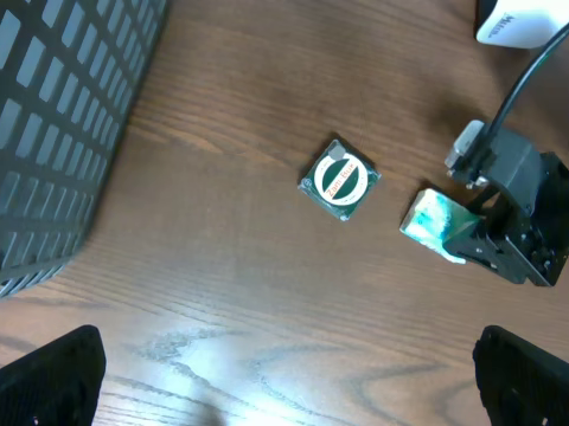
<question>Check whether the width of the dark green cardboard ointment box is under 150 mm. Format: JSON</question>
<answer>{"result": true}</answer>
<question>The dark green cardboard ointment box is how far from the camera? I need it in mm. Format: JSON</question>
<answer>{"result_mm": 404}</answer>
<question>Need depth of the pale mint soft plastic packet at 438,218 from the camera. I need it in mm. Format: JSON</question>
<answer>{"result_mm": 405}</answer>
